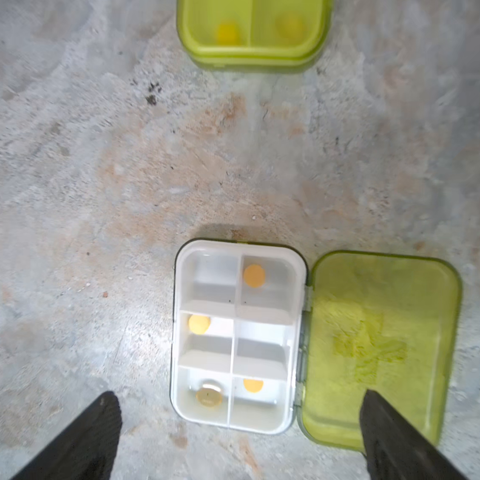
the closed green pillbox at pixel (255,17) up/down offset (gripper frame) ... up: 11 centimeters
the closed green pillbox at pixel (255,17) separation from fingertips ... 15 centimeters
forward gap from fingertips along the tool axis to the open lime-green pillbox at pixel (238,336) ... 6 centimeters
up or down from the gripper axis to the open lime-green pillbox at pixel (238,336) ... down
